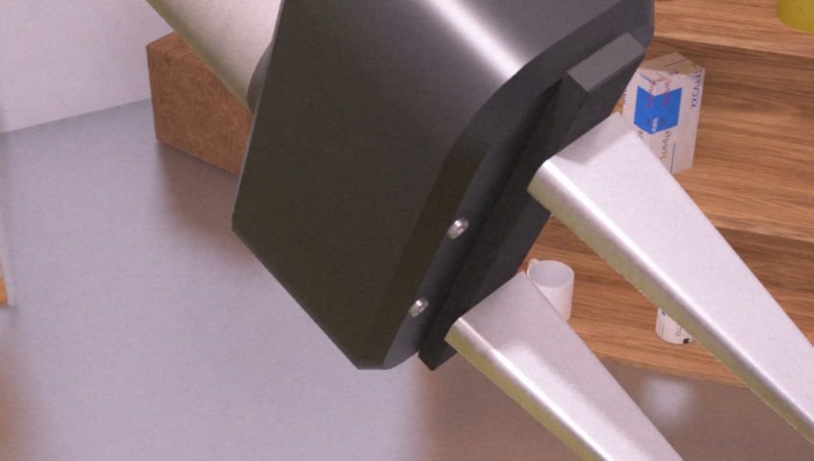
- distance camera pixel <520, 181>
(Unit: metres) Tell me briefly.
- About 0.289 m.
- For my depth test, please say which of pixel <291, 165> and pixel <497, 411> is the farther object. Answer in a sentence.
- I think pixel <497, 411>.
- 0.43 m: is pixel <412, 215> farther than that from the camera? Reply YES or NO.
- NO
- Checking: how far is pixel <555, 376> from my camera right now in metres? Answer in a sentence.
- I'd estimate 0.328 m.
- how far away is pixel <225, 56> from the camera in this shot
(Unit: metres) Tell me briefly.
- Looks like 0.318 m.
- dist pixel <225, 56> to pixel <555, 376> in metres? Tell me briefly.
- ~0.105 m
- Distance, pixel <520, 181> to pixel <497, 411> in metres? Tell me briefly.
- Roughly 1.847 m.
